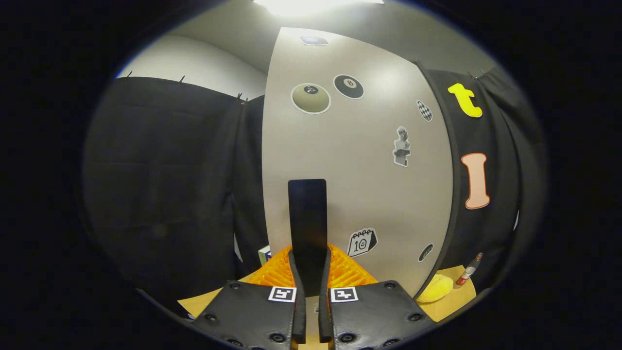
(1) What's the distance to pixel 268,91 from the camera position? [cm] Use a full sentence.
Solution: Seen from the camera, pixel 268,91 lies at a depth of 13.9 cm.
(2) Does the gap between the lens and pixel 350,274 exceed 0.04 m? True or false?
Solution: true
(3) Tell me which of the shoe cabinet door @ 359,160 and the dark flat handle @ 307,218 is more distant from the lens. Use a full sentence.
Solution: Between the dark flat handle @ 307,218 and the shoe cabinet door @ 359,160, the one that lies farther from the camera is the shoe cabinet door.
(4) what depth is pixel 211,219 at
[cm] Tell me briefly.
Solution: The depth of pixel 211,219 is 75.8 cm.
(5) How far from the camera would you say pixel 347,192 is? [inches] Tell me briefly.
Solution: The distance between the lens and pixel 347,192 is 6.5 in.
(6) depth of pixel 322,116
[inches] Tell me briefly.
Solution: Pixel 322,116 is at a depth of 6.2 in.
